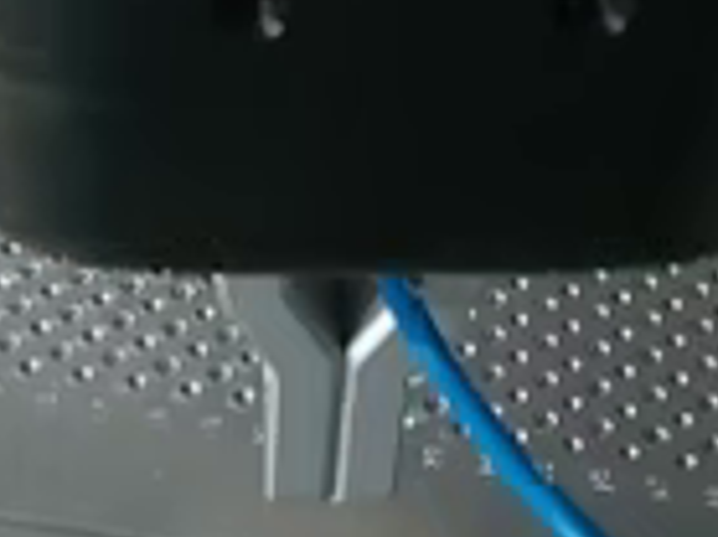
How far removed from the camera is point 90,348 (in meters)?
0.572

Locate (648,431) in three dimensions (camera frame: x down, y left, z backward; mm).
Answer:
(59, -105, -579)

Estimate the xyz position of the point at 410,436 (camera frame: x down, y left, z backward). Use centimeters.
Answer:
(6.0, -1.9, -56.2)

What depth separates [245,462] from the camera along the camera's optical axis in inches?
21.36

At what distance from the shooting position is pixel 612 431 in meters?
0.577

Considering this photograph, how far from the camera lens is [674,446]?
1.884ft

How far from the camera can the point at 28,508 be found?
1.691 ft

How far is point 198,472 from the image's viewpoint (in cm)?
53.7

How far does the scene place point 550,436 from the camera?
57.1 centimetres

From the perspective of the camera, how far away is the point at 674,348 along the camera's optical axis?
2.006 feet

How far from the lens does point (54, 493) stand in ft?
1.712
